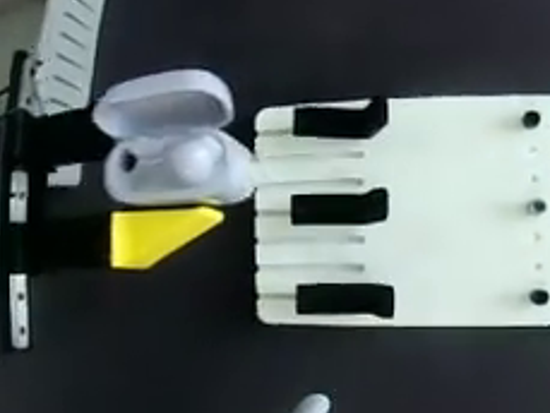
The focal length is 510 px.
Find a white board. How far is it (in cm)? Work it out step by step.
Position in the image: (507, 212)
Opposite edges: (459, 97), (459, 325)
Span in pixels = 325 - 97 = 228 px
Real span ≈ 15.8 cm
Distance from the camera = focal length × real span / span in pixels = 510 × 15.8 / 228 = 35.3 cm
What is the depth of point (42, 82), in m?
0.346
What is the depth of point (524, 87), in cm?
33.1
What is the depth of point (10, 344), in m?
0.187
